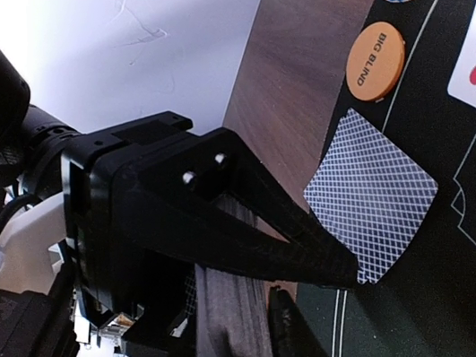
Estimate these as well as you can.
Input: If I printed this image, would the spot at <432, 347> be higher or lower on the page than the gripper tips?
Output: The spot at <432, 347> is lower in the image.
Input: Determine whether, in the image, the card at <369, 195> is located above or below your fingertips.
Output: In the image, the card at <369, 195> is above the fingertips.
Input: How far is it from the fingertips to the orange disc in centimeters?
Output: The distance from the fingertips to the orange disc is 14 centimeters.
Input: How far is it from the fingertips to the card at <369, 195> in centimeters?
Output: The distance from the fingertips to the card at <369, 195> is 9 centimeters.
